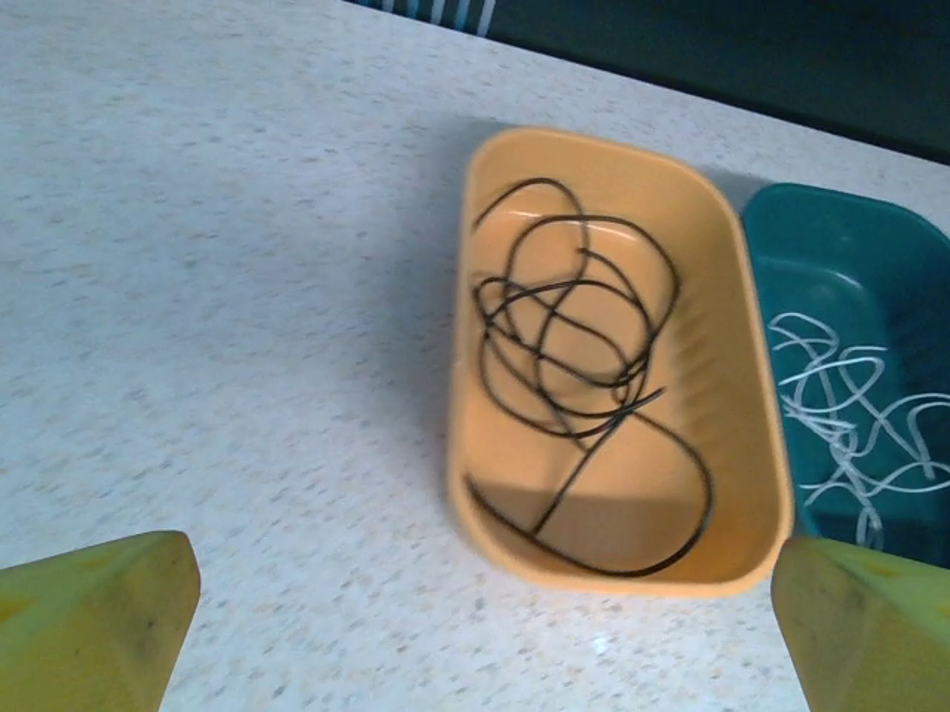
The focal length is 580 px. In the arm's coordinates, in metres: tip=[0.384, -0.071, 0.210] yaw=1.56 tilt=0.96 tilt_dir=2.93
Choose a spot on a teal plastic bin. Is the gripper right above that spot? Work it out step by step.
Teal plastic bin: at (849, 267)
Where the gripper would land: (367, 615)
Offset right in the picture ≈ 0.319 m
Offset up in the picture ≈ 0.233 m
Picture right, in the arm's axes = (cos(yaw), sin(yaw)) = (cos(1.56), sin(1.56)) = (0.011, 1.000)
Picture up, in the arm's axes = (-sin(yaw), cos(yaw)) = (-1.000, 0.011)
Move = offset right · picture right + offset up · picture up = 0.319 · (0.011, 1.000) + 0.233 · (-1.000, 0.011) = (-0.229, 0.322) m
Target = tip + move = (0.384, -0.071) + (-0.229, 0.322) = (0.155, 0.251) m
Distance to move = √((-0.229)² + 0.322²) = 0.395 m
Lined up (within 0.02 m)? 0.395 ≥ 0.02, so no
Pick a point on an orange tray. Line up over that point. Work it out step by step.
Orange tray: at (677, 505)
Where the gripper would land: (367, 615)
Offset right in the picture ≈ 0.163 m
Offset up in the picture ≈ 0.059 m
Picture right, in the arm's axes = (cos(yaw), sin(yaw)) = (cos(1.56), sin(1.56)) = (0.011, 1.000)
Picture up, in the arm's axes = (-sin(yaw), cos(yaw)) = (-1.000, 0.011)
Move = offset right · picture right + offset up · picture up = 0.163 · (0.011, 1.000) + 0.059 · (-1.000, 0.011) = (-0.057, 0.164) m
Target = tip + move = (0.384, -0.071) + (-0.057, 0.164) = (0.327, 0.093) m
Distance to move = √((-0.057)² + 0.164²) = 0.174 m
Lined up to begin with (within 0.02 m)? 0.174 ≥ 0.02, so no
